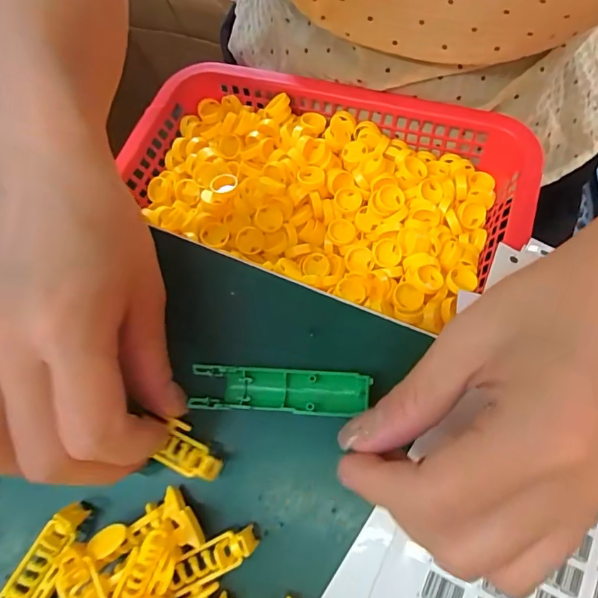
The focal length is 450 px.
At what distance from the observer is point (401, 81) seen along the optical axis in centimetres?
30.2

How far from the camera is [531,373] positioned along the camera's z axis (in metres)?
0.126

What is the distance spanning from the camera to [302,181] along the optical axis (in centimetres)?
31.6

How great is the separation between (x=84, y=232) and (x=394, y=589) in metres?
0.183

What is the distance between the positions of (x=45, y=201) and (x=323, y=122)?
219 mm

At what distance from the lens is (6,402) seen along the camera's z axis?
0.161 m

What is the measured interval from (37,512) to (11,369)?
0.094 metres

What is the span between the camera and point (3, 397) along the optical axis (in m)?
0.162

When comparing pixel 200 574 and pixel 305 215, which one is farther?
pixel 305 215

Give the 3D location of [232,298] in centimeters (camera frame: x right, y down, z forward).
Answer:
(-3.2, -0.1, 22.7)

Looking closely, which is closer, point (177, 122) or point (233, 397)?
point (233, 397)

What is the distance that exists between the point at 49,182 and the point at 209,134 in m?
0.195

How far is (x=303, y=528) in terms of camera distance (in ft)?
0.652

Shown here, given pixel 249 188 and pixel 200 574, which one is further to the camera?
pixel 249 188

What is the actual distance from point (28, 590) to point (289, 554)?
0.104 meters

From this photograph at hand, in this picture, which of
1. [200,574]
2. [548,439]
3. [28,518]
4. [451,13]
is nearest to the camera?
[548,439]

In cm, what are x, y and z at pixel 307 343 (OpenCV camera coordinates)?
(0.5, 2.1, 21.8)

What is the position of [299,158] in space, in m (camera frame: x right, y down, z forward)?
(0.001, -0.102, 0.318)

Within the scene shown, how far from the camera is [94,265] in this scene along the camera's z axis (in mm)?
166

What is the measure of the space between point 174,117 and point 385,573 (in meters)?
0.331

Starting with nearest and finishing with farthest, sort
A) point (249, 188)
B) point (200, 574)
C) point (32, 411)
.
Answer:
point (32, 411) < point (200, 574) < point (249, 188)

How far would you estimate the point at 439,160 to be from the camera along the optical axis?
0.324 m

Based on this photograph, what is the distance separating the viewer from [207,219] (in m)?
0.322
